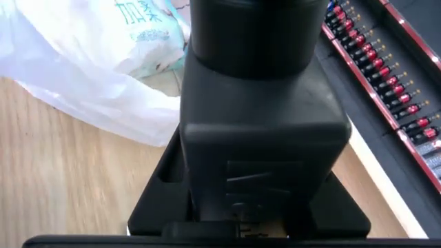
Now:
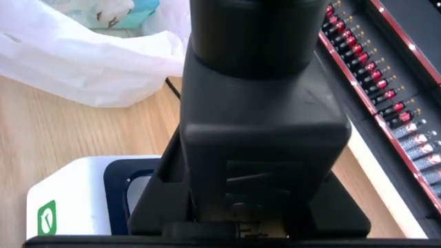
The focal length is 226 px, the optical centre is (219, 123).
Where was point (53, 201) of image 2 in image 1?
hidden
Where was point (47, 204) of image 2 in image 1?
hidden
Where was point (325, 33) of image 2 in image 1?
[344, 47]
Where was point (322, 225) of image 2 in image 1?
on the gripper
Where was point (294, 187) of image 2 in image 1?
on the gripper
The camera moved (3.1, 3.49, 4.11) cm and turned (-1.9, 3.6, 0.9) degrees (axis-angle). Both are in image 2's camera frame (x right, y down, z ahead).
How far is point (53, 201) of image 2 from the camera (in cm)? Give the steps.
Same point in image 1: hidden, so can't triangulate
Depth by eye ~ 12.6 cm
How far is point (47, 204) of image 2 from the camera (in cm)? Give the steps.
Same point in image 1: hidden, so can't triangulate
Depth by eye ~ 12.7 cm
